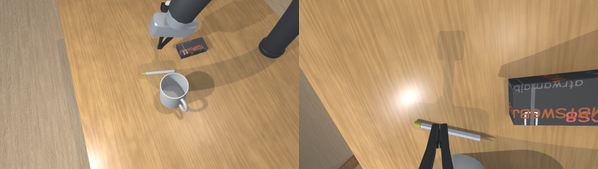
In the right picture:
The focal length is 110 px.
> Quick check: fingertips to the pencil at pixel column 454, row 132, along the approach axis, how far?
approx. 5 centimetres
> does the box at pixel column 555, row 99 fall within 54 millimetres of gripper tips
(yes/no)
no
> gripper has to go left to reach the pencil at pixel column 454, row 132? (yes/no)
no
